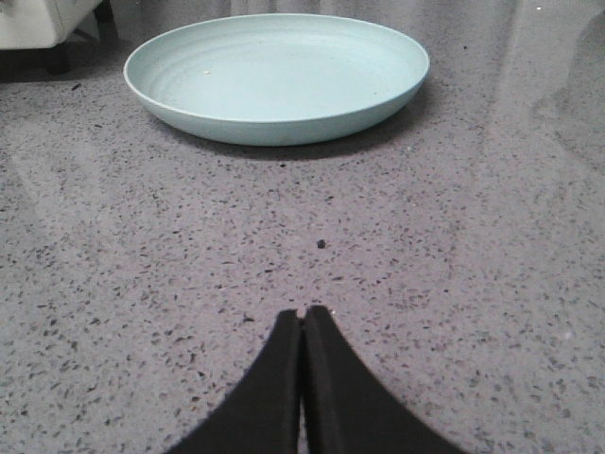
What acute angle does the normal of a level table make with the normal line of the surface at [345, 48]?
Roughly 29 degrees.

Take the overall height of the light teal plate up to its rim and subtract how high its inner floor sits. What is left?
Roughly 0.02 m.

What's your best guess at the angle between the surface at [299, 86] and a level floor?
Roughly 1 degree.

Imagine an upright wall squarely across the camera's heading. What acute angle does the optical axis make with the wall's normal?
Roughly 39 degrees.

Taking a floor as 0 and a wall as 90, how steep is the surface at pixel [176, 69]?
Roughly 28 degrees.

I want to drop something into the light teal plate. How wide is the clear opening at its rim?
Roughly 0.19 m.

